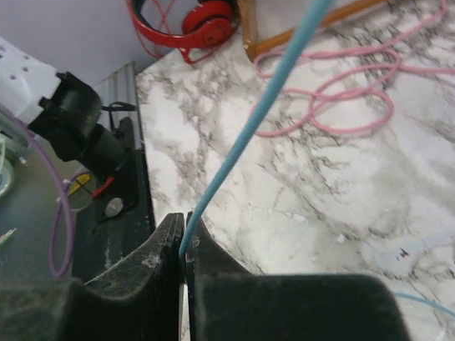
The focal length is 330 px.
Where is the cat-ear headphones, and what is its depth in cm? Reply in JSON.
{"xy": [208, 27], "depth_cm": 50.7}
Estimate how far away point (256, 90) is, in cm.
43.6
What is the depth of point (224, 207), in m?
0.357
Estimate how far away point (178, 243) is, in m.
0.104
